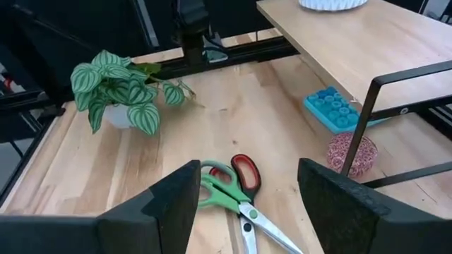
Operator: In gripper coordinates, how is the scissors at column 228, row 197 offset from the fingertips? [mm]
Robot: left: 9 / down: 141 / forward: 163
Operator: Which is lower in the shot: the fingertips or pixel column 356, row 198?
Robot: pixel column 356, row 198
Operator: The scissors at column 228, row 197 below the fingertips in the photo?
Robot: yes
